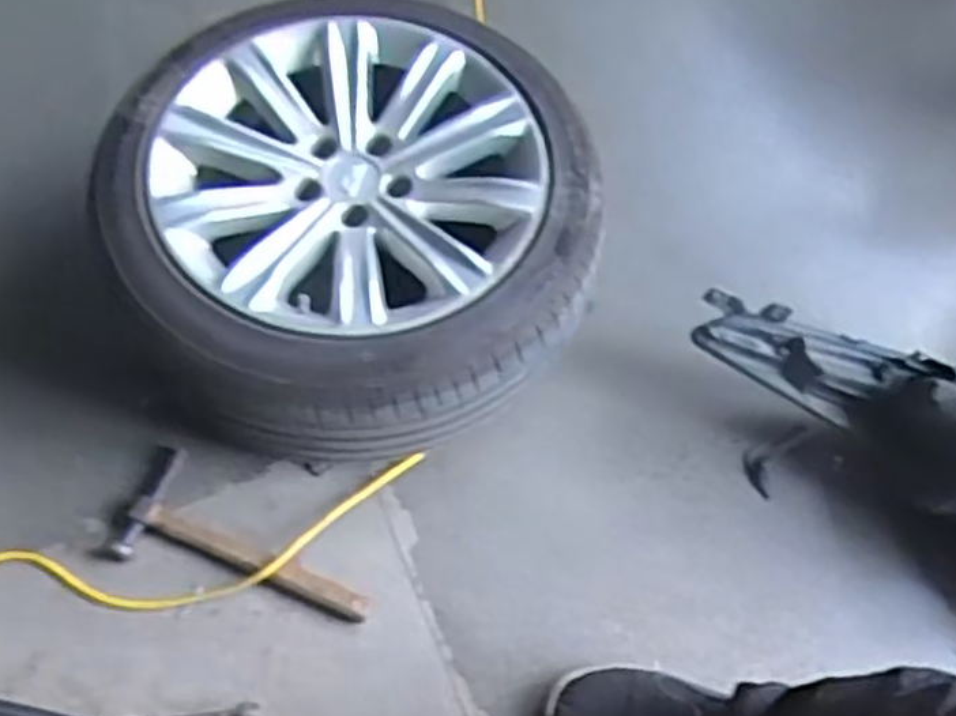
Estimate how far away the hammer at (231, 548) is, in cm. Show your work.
Opposite edges: (104, 543), (367, 614)
Real size across the view ≈ 32.2 cm
Apparent size = sqrt((367 - 104)^2 + (614 - 543)^2) = 272 px
Focal length ≈ 970 px
Distance from the camera = focal length * real size / apparent size = 970 * 32.2 / 272 = 114.8 cm
